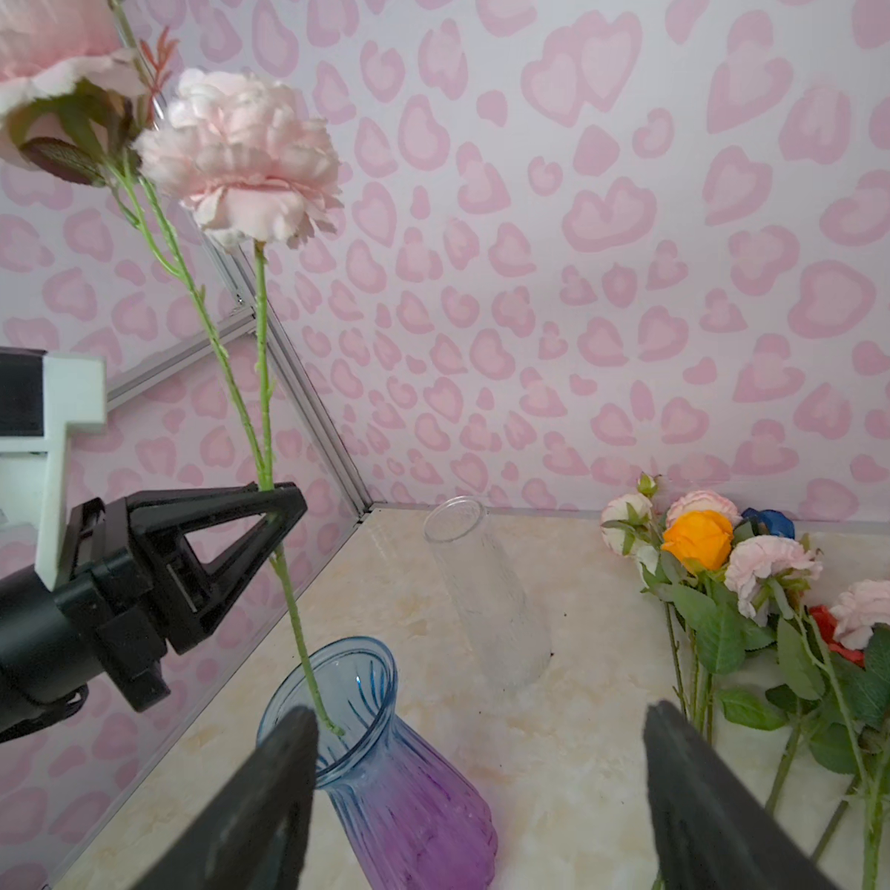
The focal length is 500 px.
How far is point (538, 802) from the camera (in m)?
0.45
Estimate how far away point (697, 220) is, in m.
0.50
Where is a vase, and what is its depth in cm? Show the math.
Position in the image: (414, 817)
Opposite edges: (333, 806), (434, 750)
Span in pixels = sqrt((434 - 333)^2 + (806 - 750)^2) = 115 px
Physical span: about 8.2 cm
Depth = focal length * physical span / span in pixels = 500 * 8.2 / 115 = 35.7 cm
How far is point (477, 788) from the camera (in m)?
0.47
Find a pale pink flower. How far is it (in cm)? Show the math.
Position in the image: (245, 162)
Opposite edges: (195, 218), (295, 112)
Span in pixels = sqrt((295 - 195)^2 + (218 - 112)^2) = 146 px
Physical span: about 5.6 cm
Depth = focal length * physical span / span in pixels = 500 * 5.6 / 146 = 19.2 cm
